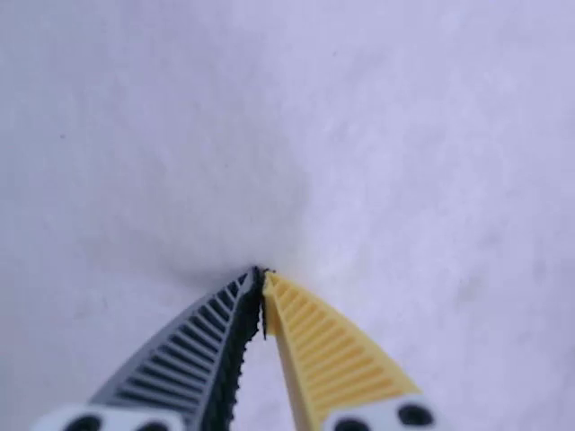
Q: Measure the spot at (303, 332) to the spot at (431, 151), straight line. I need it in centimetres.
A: That's roughly 6 cm.
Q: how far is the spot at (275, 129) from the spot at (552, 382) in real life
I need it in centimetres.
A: Around 12 cm, point to point.
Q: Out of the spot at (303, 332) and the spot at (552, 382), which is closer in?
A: I'd say the spot at (303, 332).
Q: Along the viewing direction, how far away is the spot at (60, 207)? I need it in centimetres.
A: Depth: 12 cm.
